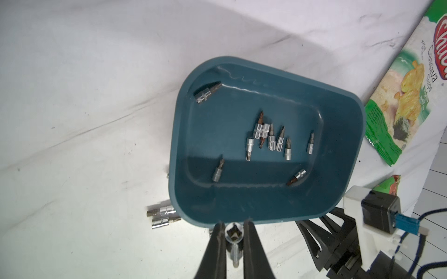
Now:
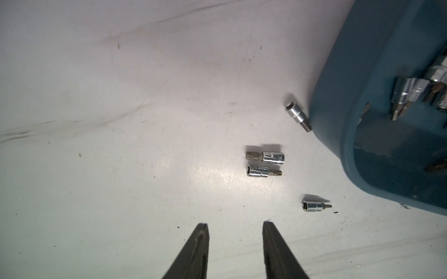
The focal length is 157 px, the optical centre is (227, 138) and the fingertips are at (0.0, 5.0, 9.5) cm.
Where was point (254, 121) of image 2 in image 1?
[147, 188]
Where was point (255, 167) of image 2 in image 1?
[156, 220]
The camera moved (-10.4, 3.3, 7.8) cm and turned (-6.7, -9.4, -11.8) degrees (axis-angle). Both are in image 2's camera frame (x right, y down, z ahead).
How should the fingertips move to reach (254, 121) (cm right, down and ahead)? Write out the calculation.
In image 1: (147, 188)
Lens distortion: small
Without the rotation = (147, 188) rotated by (6.7, 9.4, 11.8) degrees = (173, 153)
Disparity in x = 173 - 254 = -81 px
Pixels from centre = 173 - 227 = -54 px
Depth = (focal length · move right - pixels from centre · move ahead) / disparity = (157 · (-10.4) - (-54) · 7.8) / (-81) = (-1632.8 - (-421.2)) / (-81) = -1211.6 / (-81) = 15.0 cm
Right of the camera = (x - centre x) · depth / focal length = (254 - 227) · 15.0 / 157 = 2.6 cm
Down from the camera = (y - centre y) · depth / focal length = (121 - 138) · 15.0 / 157 = -1.6 cm
From the fingertips = (right, down, depth) - fingertips = (2.6, -1.6, 15.0) - (0.0, 5.0, 9.5) = (2.6, -6.6, 5.5) cm
Between the fingers? no
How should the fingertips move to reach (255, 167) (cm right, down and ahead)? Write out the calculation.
In image 1: (156, 220)
Lens distortion: small
Without the rotation = (156, 220) rotated by (6.7, 9.4, 11.8) degrees = (176, 182)
Disparity in x = 176 - 255 = -79 px
Pixels from centre = 176 - 227 = -51 px
Depth = (focal length · move right - pixels from centre · move ahead) / disparity = (157 · (-10.4) - (-51) · 7.8) / (-79) = (-1632.8 - (-397.8)) / (-79) = -1235 / (-79) = 15.6 cm
Right of the camera ≈ 2.7 cm
Down from the camera ≈ 2.7 cm
From the fingertips = (right, down, depth) - fingertips = (2.7, 2.7, 15.6) - (0.0, 5.0, 9.5) = (2.7, -2.3, 6.1) cm
Between the fingers? no
